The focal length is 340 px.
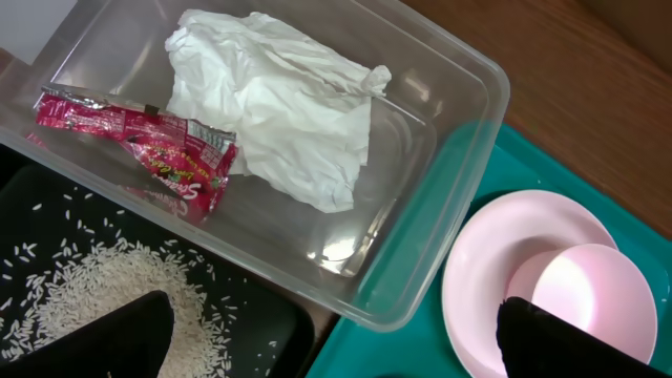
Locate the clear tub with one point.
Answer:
[441, 158]

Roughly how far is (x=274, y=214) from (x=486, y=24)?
0.944 ft

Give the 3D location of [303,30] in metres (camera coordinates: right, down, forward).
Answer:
(-0.027, -0.131, 0.280)

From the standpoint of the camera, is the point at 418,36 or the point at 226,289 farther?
the point at 226,289

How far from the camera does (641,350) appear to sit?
0.30m

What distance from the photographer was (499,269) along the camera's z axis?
12.31 inches

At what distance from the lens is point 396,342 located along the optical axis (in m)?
0.29

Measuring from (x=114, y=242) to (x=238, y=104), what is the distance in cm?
14.4

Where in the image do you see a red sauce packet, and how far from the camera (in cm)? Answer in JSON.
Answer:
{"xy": [148, 142], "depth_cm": 25.5}

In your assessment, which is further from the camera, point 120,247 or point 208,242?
point 120,247

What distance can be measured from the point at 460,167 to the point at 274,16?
7.67 inches

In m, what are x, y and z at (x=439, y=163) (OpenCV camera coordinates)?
(0.091, -0.024, 0.302)

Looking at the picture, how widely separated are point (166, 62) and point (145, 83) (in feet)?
0.08

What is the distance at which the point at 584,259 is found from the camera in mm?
312

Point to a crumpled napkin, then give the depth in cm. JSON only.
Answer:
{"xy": [278, 100], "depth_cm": 27.3}

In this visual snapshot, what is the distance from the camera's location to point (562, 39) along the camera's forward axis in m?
0.36

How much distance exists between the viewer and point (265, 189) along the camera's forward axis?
28.7 cm

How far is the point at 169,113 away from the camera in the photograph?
0.25m

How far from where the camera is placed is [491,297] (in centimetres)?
30.9

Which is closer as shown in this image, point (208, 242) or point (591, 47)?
point (208, 242)
